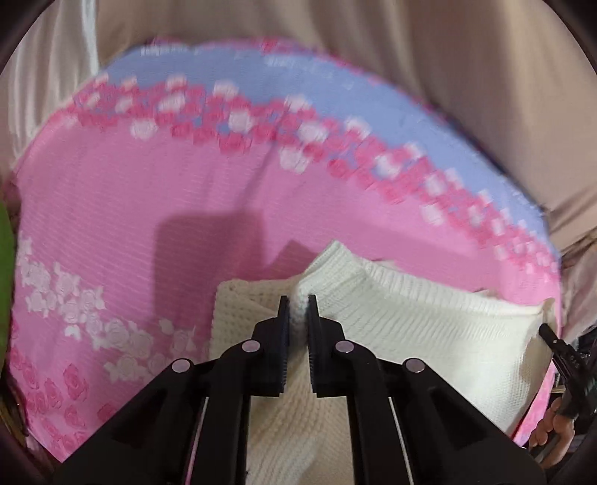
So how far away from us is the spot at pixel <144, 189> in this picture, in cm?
About 19.0 centimetres

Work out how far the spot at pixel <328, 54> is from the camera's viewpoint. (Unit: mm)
About 389 millimetres

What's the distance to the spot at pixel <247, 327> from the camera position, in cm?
About 14.1 centimetres

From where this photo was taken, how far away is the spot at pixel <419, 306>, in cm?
About 18.4 centimetres

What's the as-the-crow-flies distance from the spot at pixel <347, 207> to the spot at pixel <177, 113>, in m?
About 0.243 metres

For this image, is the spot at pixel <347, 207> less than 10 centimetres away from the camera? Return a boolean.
False

